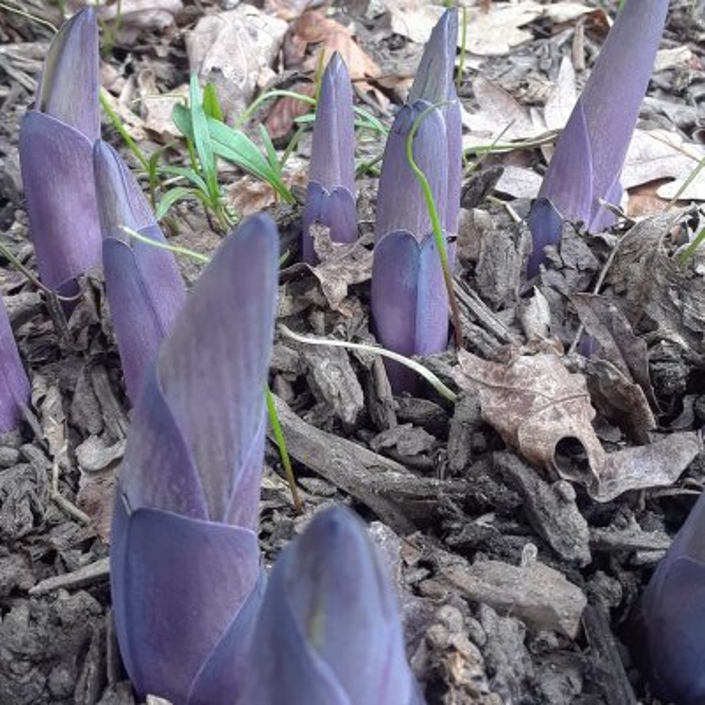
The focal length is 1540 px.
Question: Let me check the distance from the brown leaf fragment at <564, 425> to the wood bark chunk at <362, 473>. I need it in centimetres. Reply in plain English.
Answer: My estimate is 4.6 centimeters.

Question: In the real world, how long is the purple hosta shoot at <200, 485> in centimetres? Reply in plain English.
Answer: close to 8.3 centimeters

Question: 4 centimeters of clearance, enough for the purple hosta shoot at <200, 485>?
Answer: yep

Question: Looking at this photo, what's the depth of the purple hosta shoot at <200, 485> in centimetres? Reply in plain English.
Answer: The purple hosta shoot at <200, 485> sits about 26.4 centimeters away.

